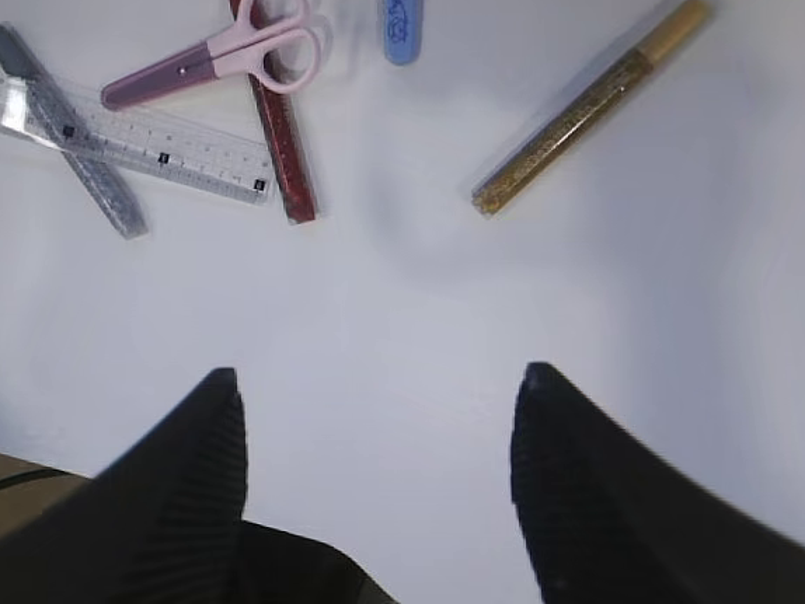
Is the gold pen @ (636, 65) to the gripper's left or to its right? Right.
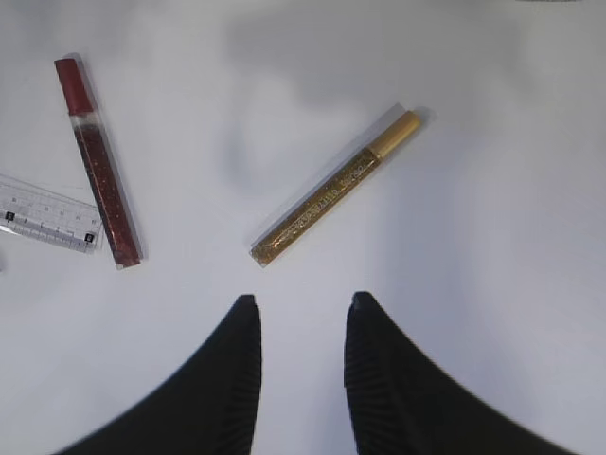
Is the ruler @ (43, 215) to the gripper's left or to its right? Left.
